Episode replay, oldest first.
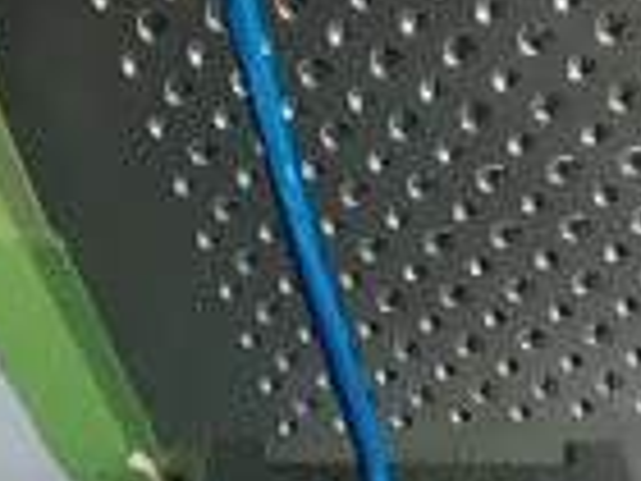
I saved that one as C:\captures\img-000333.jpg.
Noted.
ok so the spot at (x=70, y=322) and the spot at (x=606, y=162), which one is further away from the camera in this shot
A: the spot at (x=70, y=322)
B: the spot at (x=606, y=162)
A
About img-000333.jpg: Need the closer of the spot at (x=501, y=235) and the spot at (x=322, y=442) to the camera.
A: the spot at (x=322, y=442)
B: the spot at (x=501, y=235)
B
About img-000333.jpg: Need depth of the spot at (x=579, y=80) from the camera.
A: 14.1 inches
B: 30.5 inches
A
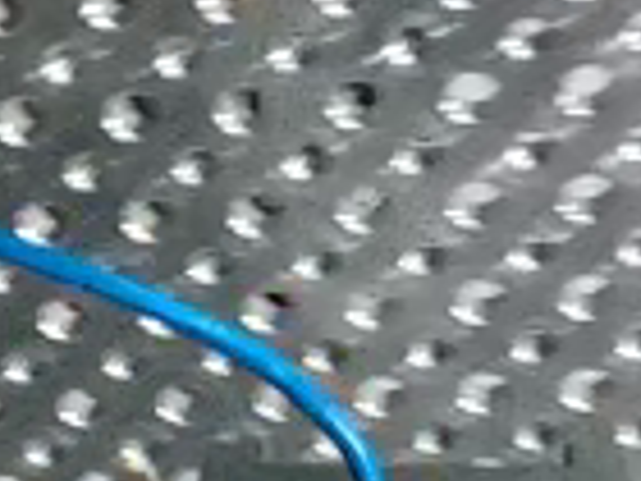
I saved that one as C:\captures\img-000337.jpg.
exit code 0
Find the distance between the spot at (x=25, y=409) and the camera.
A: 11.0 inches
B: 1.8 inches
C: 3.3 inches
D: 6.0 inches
A
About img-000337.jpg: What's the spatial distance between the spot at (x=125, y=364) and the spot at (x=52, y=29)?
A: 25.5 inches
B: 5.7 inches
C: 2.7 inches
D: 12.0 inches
C
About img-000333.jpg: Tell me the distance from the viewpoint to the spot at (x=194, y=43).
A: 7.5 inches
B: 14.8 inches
B
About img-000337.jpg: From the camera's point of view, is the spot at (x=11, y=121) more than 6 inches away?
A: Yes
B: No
A
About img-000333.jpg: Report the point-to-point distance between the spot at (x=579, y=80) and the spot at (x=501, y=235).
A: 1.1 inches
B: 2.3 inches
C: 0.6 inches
B
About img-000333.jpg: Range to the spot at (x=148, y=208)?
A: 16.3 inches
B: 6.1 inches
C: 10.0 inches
A
